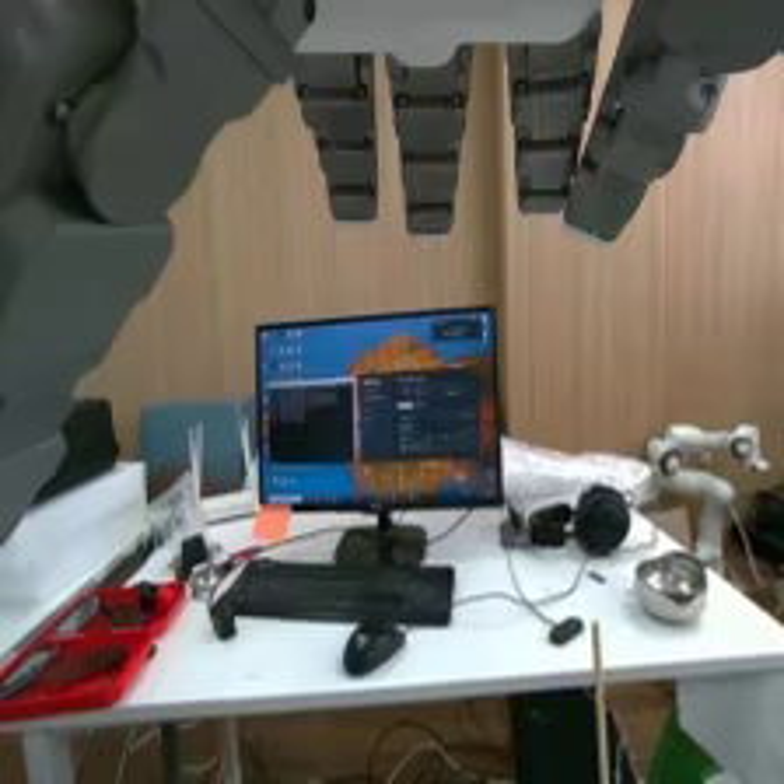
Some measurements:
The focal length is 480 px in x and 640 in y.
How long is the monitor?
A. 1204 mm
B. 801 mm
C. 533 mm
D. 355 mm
C. 533 mm
